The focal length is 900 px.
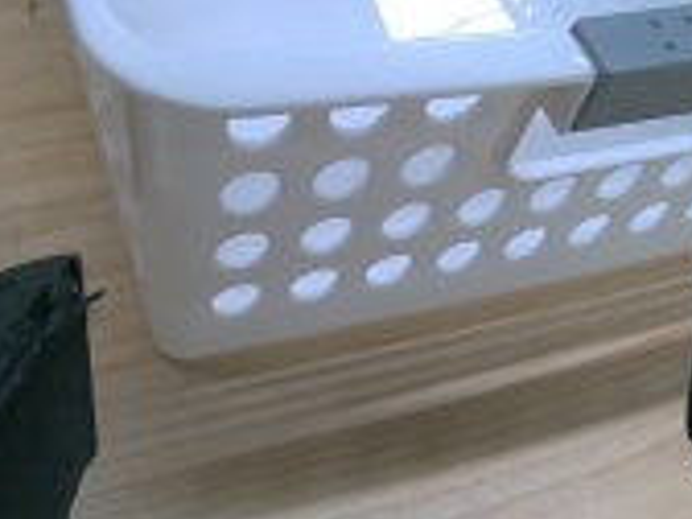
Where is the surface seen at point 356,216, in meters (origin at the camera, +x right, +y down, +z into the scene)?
(0.001, -0.007, 0.151)

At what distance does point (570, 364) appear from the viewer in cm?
19.4

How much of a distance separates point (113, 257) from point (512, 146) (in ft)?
0.30

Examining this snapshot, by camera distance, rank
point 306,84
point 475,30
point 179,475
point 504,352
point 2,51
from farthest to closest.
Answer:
point 475,30, point 2,51, point 504,352, point 179,475, point 306,84

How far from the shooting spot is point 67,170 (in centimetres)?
20.5

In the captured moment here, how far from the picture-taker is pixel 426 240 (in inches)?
6.52

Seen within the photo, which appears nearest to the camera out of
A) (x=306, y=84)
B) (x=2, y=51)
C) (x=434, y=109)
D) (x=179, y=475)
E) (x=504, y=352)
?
(x=306, y=84)

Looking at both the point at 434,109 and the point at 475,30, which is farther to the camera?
the point at 475,30

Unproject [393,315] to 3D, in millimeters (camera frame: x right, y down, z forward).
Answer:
(10, 12, 194)

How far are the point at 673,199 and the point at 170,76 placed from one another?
0.395 ft

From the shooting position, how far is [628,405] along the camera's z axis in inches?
7.46

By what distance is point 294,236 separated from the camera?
0.494 feet

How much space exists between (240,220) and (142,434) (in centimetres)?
5.2

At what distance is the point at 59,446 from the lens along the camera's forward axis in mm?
86

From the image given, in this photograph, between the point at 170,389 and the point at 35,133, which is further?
the point at 35,133

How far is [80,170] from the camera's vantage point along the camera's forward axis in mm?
205

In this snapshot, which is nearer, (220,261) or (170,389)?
(220,261)

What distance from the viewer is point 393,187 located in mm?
148

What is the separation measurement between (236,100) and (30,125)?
0.401 ft

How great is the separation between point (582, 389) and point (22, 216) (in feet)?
0.42

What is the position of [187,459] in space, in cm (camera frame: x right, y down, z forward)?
(-3.0, 3.7, 16.6)

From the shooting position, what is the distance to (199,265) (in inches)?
5.84

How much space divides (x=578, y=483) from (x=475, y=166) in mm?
69
